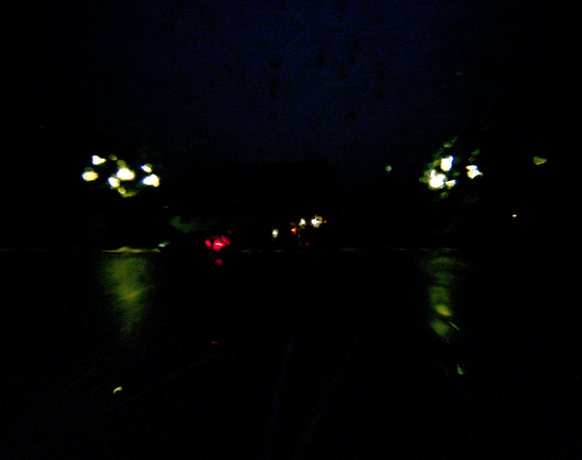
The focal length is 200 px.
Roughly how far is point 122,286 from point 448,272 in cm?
1173

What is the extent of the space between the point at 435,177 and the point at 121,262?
111 feet

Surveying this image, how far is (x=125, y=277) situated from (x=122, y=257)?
7.09 meters

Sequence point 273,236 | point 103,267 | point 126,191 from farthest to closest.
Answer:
point 126,191 → point 273,236 → point 103,267

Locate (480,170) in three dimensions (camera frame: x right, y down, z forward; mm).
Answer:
(17159, -5624, 18615)

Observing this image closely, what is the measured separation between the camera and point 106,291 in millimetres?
5613

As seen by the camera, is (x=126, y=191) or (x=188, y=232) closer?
(x=188, y=232)

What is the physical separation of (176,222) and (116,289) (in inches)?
622

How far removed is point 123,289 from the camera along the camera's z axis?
19.2 ft

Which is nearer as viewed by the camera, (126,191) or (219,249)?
(219,249)

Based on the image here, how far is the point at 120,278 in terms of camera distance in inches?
277

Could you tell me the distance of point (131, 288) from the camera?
19.5 ft

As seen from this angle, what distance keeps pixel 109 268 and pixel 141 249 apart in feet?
34.0

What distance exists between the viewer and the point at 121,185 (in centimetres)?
2145

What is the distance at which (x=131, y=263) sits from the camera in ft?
33.8

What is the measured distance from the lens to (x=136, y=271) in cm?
824

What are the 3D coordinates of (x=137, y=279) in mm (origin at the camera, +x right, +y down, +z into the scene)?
(-5215, 1609, 6901)

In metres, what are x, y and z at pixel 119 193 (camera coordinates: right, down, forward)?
(-19.43, -4.39, 23.05)

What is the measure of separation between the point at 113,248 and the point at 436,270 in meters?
25.2

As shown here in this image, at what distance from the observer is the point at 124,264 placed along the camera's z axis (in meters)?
9.93

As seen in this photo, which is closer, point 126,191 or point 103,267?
point 103,267

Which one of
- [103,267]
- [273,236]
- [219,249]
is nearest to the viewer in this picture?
[103,267]

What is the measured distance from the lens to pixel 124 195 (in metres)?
23.9
